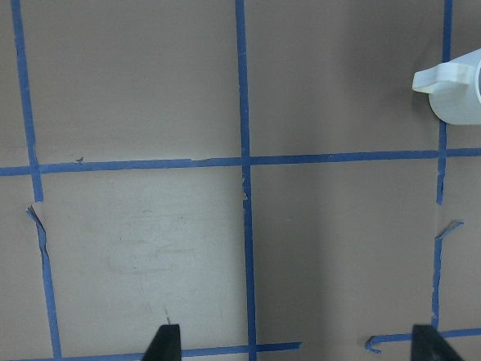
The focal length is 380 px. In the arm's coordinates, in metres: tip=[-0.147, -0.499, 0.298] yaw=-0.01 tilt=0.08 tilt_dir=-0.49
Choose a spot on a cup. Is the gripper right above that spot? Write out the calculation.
Cup: pixel (473, 89)
Where the gripper would land: (257, 210)
Error right in the image ≈ 0.202 m
Error up in the image ≈ 0.130 m
Image right, in the arm's axes = (cos(yaw), sin(yaw)) = (cos(-0.01), sin(-0.01)) = (1.000, -0.010)
Image up, in the arm's axes = (-sin(yaw), cos(yaw)) = (0.010, 1.000)
Move = error right × image right + error up × image up = 0.202 × (1.000, -0.010) + 0.130 × (0.010, 1.000) = (0.203, 0.128) m
New position = tip + move = (-0.147, -0.499) + (0.203, 0.128) = (0.056, -0.371) m
Distance to move = √(0.203² + 0.128²) = 0.240 m
Lined up (within 0.02 m)? 0.240 ≥ 0.02, so no
